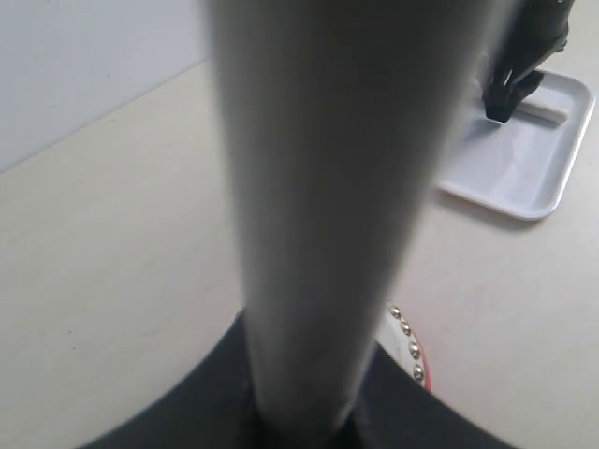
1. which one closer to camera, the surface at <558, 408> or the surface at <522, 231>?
Pretty sure it's the surface at <558, 408>.
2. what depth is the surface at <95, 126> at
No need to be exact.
56cm or so.
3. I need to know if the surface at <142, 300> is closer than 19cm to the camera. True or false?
false
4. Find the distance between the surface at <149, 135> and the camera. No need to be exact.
I'd say 54cm.
